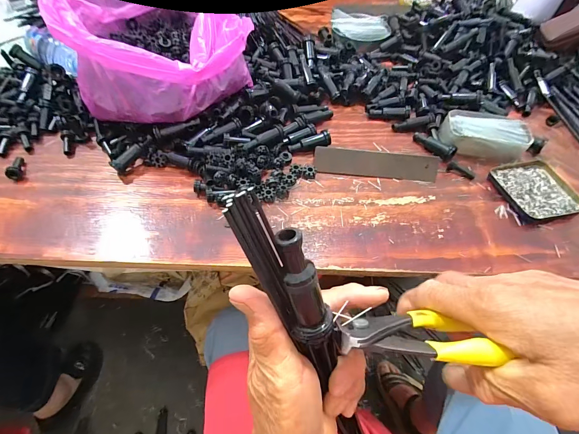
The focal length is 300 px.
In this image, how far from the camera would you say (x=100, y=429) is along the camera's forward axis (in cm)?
80.7

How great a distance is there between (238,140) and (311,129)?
0.375 feet

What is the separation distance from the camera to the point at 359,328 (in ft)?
0.582

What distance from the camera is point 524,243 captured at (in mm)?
384

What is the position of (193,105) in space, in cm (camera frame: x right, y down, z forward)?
(-13.4, -15.5, 42.2)

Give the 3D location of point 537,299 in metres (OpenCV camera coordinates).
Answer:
(0.130, 0.043, 0.159)

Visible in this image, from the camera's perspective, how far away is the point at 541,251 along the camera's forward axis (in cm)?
37.5

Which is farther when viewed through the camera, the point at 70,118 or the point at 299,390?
the point at 70,118

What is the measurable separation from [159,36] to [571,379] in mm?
601

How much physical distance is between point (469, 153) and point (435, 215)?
0.145 metres

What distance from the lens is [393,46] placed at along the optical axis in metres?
0.621

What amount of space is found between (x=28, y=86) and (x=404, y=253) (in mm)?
615

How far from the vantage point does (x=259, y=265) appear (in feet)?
0.486

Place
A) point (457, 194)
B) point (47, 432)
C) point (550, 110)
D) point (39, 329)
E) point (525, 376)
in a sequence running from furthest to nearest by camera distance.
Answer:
point (39, 329) > point (47, 432) > point (550, 110) > point (457, 194) > point (525, 376)

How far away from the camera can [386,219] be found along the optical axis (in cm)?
39.6

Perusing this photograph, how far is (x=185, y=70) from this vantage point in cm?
38.6

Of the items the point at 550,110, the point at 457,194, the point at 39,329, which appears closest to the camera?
the point at 457,194

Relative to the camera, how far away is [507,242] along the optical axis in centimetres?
38.3

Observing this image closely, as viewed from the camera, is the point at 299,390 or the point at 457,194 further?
the point at 457,194

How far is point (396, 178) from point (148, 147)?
1.174ft

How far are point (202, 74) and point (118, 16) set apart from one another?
0.197 meters

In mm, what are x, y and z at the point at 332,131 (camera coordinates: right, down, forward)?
(70, -138, 491)

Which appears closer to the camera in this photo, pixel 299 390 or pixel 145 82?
pixel 299 390
